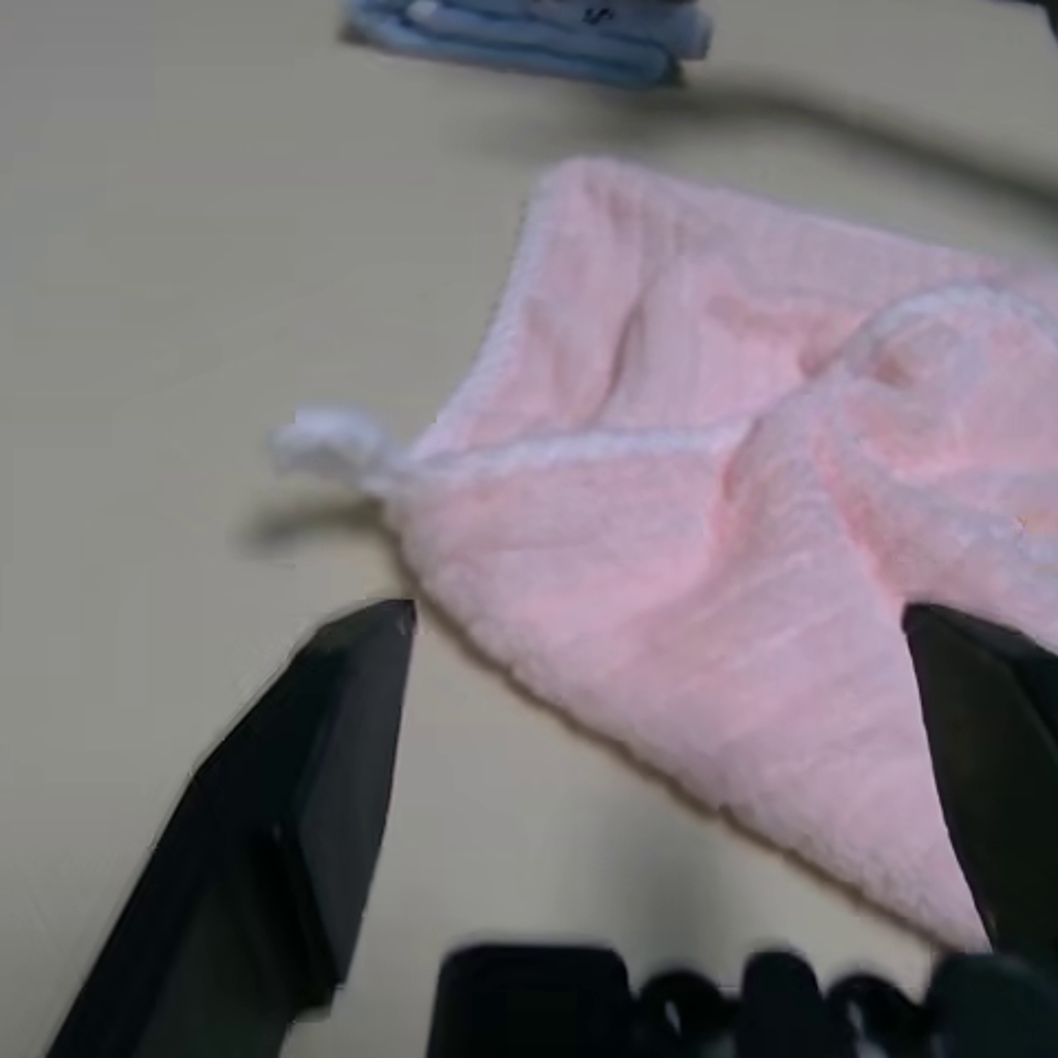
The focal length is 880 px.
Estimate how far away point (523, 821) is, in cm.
17.6
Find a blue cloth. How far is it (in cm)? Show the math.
Position in the image: (629, 42)
Opposite edges: (375, 42), (706, 42)
Size in the image = 706 − 375 = 331 px
Actual size ≈ 16.2 cm
Distance = focal length × actual size / size in the image = 880 × 16.2 / 331 = 43.1 cm
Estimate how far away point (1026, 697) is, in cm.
8.9
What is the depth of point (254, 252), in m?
0.29
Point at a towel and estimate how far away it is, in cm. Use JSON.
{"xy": [746, 424], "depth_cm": 26.1}
